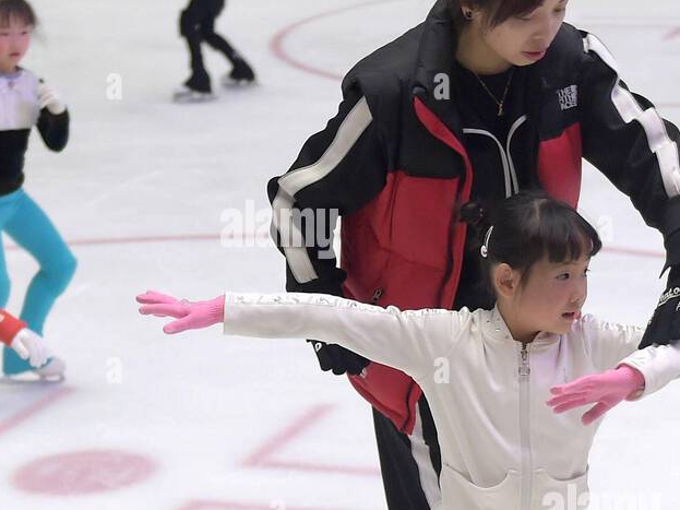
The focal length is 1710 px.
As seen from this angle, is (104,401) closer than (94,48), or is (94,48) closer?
(104,401)

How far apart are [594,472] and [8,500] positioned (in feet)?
6.17

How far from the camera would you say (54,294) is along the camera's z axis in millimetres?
6518

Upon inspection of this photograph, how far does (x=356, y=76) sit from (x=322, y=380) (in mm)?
3232

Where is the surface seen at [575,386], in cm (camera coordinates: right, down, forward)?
(41, 23, 296)

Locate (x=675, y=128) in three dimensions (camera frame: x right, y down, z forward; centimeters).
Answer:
(65, -25, 335)

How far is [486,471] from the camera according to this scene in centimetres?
330

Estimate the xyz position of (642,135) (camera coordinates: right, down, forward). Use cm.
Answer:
(58, -23, 329)

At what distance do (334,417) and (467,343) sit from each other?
9.30 ft

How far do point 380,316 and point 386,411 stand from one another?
1.16 ft

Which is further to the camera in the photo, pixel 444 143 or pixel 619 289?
pixel 619 289

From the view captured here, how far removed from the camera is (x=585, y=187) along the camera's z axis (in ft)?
30.1

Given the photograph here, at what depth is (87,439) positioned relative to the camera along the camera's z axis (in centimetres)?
594

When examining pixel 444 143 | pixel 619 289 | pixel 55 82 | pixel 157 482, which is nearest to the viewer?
pixel 444 143

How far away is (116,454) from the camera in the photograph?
5.79 meters

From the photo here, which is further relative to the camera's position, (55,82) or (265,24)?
(265,24)

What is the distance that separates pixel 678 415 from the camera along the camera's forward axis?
597cm

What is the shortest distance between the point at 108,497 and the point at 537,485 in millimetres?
2448

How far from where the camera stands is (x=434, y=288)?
3368 mm

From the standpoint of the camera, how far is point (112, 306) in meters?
7.39

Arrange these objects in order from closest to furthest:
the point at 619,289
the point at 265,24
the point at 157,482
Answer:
the point at 157,482
the point at 619,289
the point at 265,24

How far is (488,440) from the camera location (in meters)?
3.27

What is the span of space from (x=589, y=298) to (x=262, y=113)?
14.6 feet
